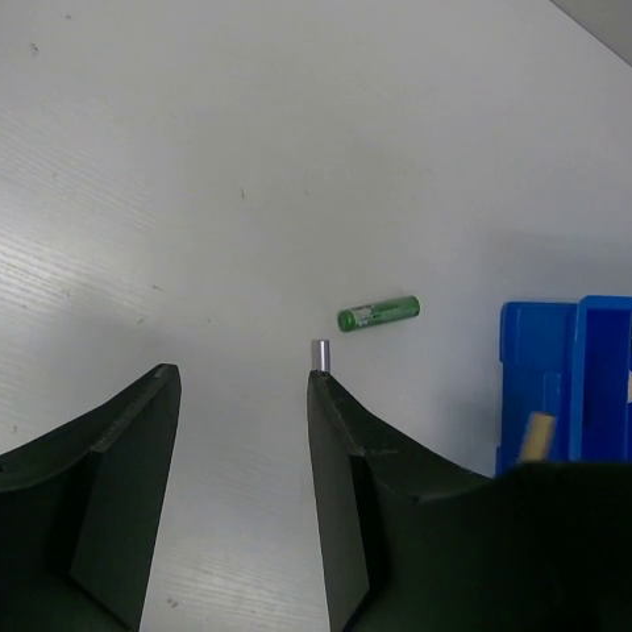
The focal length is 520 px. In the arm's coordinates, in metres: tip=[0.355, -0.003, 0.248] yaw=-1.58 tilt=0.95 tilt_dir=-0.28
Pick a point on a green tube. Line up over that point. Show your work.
Green tube: at (402, 308)
Where the gripper would land: (138, 349)
Offset right in the picture ≈ 0.208 m
Offset up in the picture ≈ 0.033 m
Picture right, in the arm's axes = (cos(yaw), sin(yaw)) = (cos(-1.58), sin(-1.58)) = (-0.009, -1.000)
Picture up, in the arm's axes = (-sin(yaw), cos(yaw)) = (1.000, -0.009)
Move = offset right × picture right + offset up × picture up = 0.208 × (-0.009, -1.000) + 0.033 × (1.000, -0.009) = (0.031, -0.208) m
Target = tip + move = (0.355, -0.003) + (0.031, -0.208) = (0.386, -0.211) m
Length of the move = √(0.031² + (-0.208)²) = 0.210 m
Lined up before the move (within 0.02 m)? 0.210 ≥ 0.02, so no
